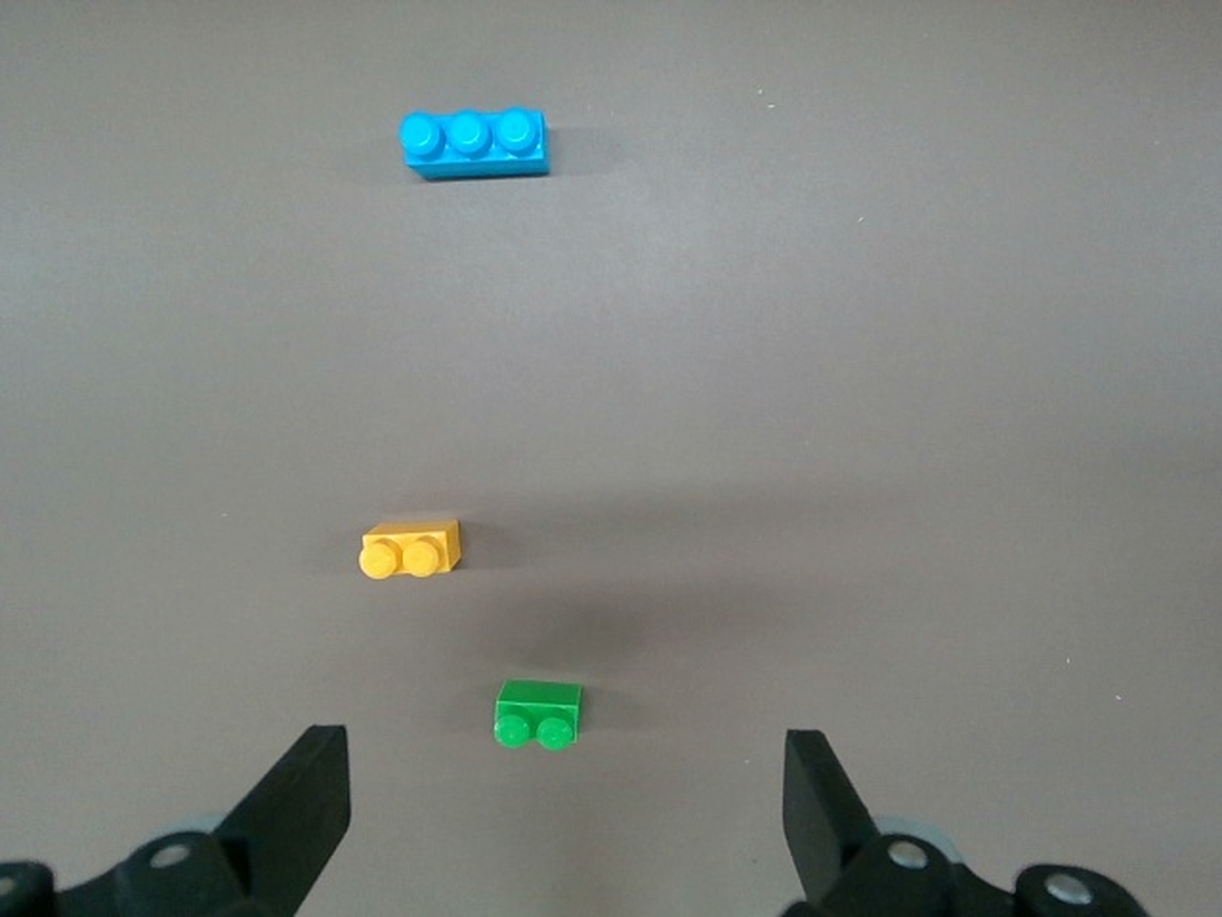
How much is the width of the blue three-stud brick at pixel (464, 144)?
approximately 4.4cm
